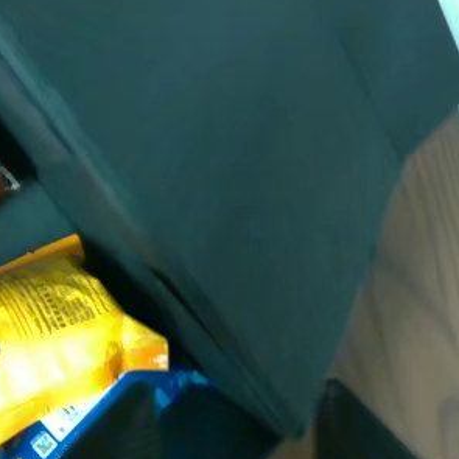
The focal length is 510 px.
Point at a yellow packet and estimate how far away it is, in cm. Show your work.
Position in the image: (33, 321)
Endpoints: (0, 268), (64, 405)
Size in the image = √((64 - 0)² + (405 - 268)²) = 151 px
Real size ≈ 4.9 cm
Depth = focal length × real size / size in the image = 510 × 4.9 / 151 = 16.5 cm
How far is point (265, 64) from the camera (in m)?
0.20
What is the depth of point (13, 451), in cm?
16.4
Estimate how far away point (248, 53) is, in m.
0.19
